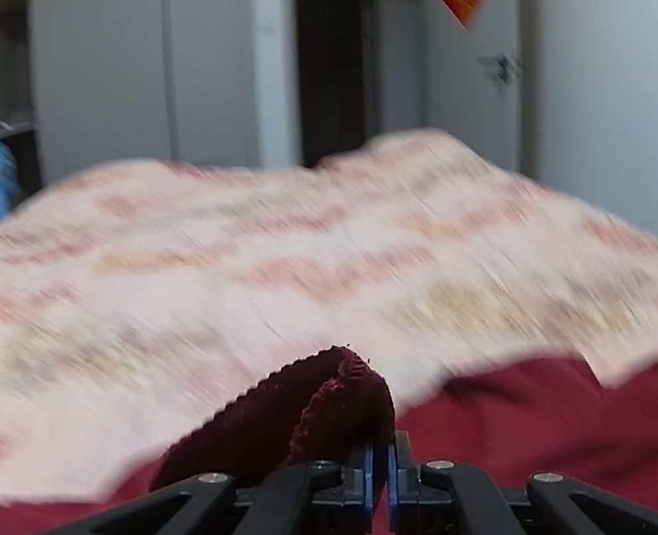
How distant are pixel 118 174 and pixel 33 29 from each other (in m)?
1.701

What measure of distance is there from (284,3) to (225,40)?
37.9 cm

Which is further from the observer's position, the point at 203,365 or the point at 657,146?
the point at 657,146

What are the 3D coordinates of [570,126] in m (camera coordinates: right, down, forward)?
(1.140, -0.713, 2.133)

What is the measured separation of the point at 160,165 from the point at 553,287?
1.347 metres

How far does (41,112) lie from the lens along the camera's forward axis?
7.862ft

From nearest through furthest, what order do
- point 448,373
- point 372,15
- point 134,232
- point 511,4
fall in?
point 448,373 < point 134,232 < point 511,4 < point 372,15

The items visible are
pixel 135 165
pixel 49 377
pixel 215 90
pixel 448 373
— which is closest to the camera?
pixel 448 373

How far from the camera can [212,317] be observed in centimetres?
55.0

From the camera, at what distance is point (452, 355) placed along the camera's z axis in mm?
418

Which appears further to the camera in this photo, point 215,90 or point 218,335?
point 215,90

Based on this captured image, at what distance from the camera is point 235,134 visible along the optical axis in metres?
2.650

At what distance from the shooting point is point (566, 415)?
11.31 inches

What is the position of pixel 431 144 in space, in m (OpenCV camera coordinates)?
(0.272, -0.340, 1.311)

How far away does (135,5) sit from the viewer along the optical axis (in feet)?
7.607

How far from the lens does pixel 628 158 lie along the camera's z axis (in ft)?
5.891

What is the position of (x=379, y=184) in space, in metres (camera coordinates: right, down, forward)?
(0.114, -0.193, 1.141)

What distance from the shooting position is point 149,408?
0.392 metres

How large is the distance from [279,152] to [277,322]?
2.323 m

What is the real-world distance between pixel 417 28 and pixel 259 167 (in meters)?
1.964

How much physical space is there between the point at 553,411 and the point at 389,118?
397.8 centimetres

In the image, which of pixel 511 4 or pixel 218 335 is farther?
pixel 511 4

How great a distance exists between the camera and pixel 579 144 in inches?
82.63
